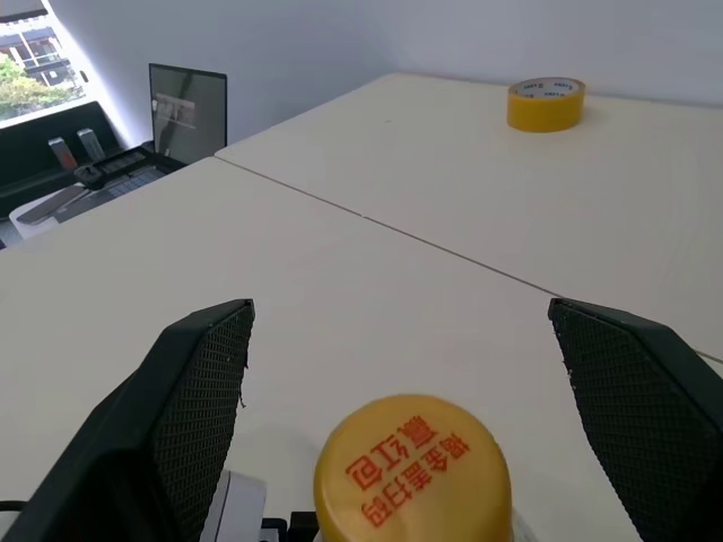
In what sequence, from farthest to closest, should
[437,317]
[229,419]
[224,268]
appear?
[224,268] → [437,317] → [229,419]

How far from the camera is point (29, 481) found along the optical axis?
0.834 feet

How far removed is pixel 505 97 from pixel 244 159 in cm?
36.1

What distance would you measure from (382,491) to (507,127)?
53.3 centimetres

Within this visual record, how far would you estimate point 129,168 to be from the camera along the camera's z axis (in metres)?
0.942

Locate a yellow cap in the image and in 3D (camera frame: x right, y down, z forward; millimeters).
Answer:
(412, 475), at (10, 37, 79)

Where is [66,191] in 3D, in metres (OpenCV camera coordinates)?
(-0.605, -0.159, 0.924)

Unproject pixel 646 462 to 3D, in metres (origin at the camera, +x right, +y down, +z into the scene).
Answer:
(0.046, 0.031, 0.070)

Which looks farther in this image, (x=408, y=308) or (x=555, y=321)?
(x=408, y=308)

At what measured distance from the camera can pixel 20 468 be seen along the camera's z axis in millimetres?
262

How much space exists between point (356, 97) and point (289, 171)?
0.854ft

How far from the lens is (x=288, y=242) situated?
0.407 meters

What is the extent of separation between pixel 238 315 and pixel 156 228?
1.389ft

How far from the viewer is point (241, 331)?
0.315ft

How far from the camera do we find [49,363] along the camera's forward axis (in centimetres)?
32.9

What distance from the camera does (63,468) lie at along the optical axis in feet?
0.184

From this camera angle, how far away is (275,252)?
39.7cm

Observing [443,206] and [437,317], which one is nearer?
[437,317]
